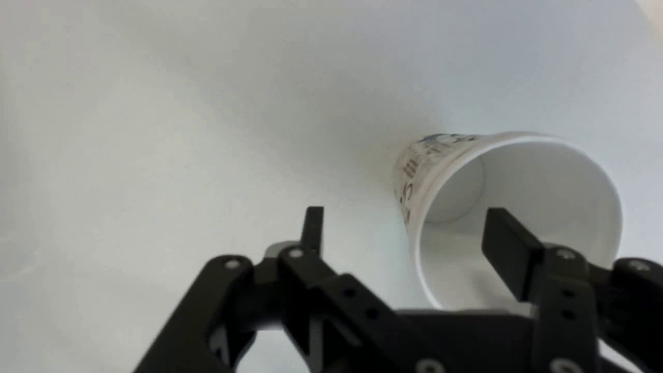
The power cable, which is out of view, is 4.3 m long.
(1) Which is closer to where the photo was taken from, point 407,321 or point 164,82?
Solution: point 407,321
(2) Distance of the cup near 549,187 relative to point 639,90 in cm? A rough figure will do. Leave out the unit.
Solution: 14
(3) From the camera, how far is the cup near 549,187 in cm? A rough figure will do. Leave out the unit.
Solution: 19
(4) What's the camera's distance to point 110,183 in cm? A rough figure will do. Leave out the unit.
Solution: 27
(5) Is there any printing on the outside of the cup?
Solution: Yes, there is.
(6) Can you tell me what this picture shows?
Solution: A black two-fingered gripper reaches toward a white cup on a plain pale surface, with one finger over the cup's opening.
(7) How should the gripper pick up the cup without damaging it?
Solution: Grip it gently by the wall, without squeezing hard.
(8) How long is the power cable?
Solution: 4.3 m
